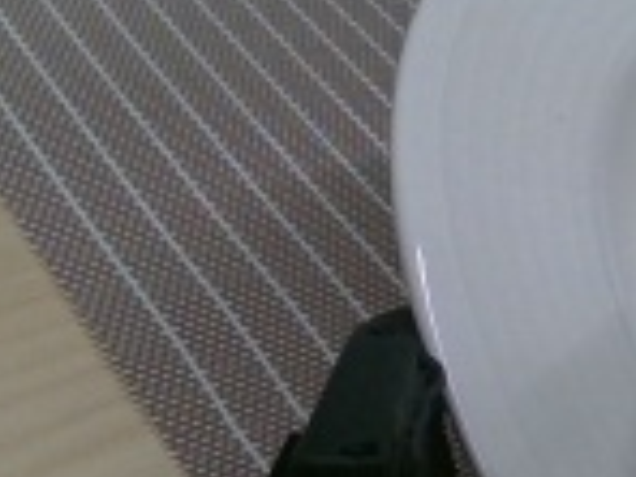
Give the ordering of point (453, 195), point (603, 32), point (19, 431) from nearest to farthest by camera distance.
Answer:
point (453, 195) < point (603, 32) < point (19, 431)

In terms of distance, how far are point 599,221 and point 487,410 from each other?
4.1cm

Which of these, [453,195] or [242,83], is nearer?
[453,195]

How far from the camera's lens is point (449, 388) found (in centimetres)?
9.1

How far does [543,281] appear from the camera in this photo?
0.341 ft

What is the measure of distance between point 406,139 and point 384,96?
0.519 ft

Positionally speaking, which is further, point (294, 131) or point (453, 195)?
point (294, 131)

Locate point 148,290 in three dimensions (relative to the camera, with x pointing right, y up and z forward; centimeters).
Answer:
(-3.4, -1.1, 20.4)

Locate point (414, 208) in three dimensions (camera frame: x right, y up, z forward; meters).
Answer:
(0.011, 0.003, 0.104)

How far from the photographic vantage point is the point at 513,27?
5.57 inches

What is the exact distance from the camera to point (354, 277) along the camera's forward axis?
0.216m

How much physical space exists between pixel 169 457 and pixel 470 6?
0.096 metres

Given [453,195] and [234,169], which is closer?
[453,195]

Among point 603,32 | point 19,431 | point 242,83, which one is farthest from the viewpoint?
point 242,83

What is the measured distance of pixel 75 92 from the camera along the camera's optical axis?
0.247 metres

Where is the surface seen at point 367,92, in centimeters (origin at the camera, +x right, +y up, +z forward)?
(1.5, 4.0, 26.7)

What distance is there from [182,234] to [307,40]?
87 millimetres

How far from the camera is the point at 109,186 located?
0.225 meters

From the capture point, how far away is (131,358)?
191mm

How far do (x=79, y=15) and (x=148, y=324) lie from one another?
108 millimetres

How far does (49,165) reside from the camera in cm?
22.7

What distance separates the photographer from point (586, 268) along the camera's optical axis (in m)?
0.109

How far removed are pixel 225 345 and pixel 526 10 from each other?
9.2 centimetres
